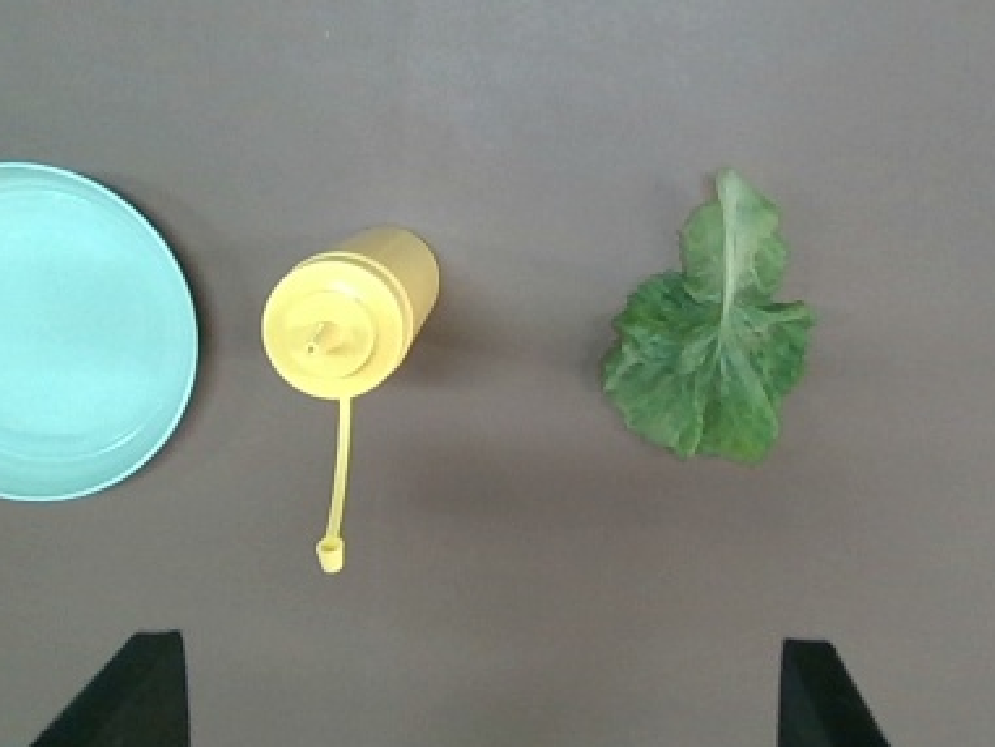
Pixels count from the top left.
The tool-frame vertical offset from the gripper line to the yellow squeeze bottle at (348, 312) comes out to 0.02 m up.
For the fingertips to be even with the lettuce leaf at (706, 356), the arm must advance 0.42 m.
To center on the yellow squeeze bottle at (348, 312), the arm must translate left.
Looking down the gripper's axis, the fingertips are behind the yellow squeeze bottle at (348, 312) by 0.27 m.
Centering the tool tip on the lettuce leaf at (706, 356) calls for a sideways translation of 0.10 m right.
